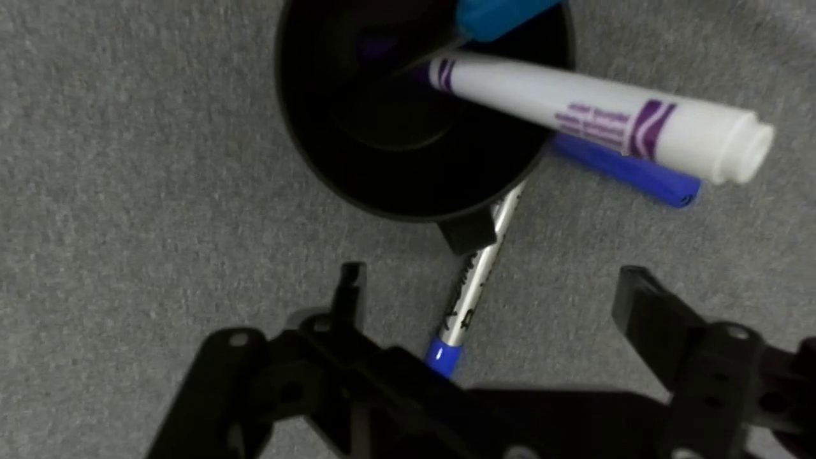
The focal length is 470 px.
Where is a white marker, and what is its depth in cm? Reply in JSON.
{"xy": [706, 139], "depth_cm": 9.2}
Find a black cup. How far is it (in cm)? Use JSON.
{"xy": [435, 180], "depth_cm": 17.9}
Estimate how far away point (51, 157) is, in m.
0.222
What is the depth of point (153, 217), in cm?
23.9
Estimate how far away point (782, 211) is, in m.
0.281
